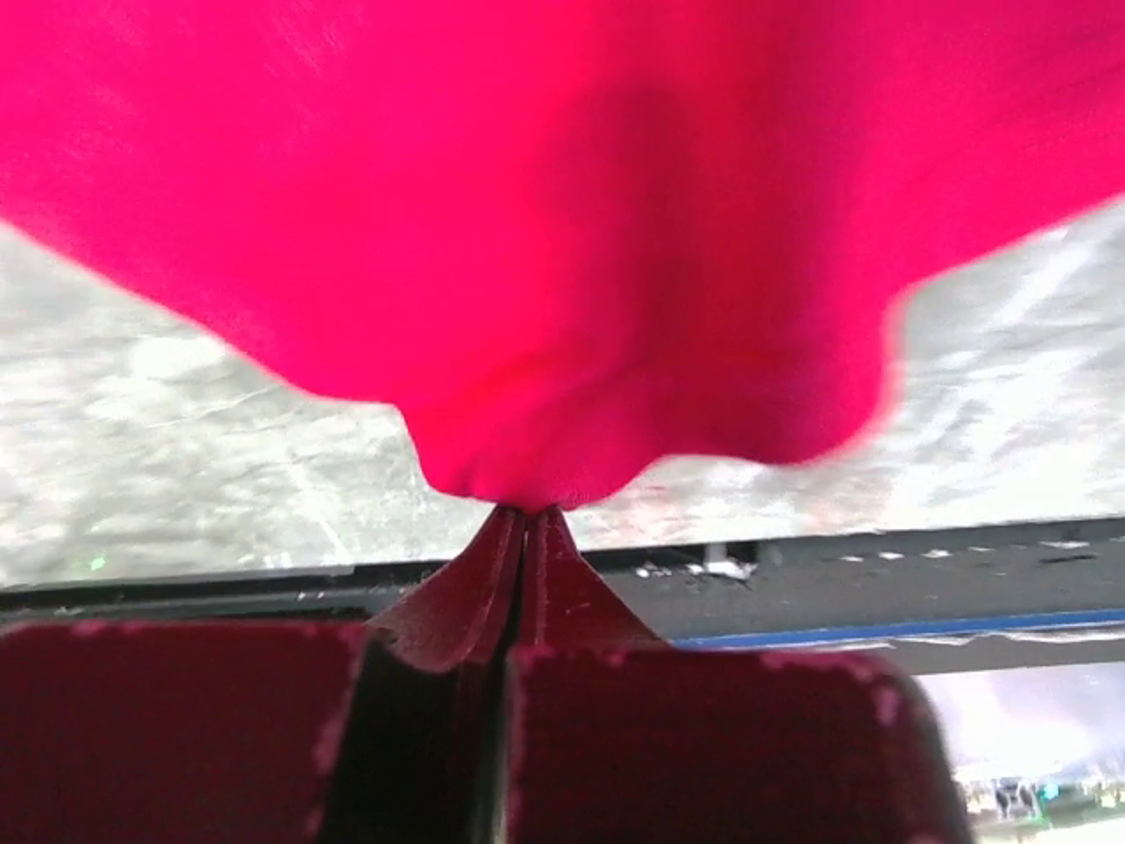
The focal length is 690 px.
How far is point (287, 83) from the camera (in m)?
0.083
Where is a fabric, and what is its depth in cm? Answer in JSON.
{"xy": [607, 236], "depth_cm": 10.3}
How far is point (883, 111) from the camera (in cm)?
8.5
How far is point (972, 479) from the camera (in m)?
0.168
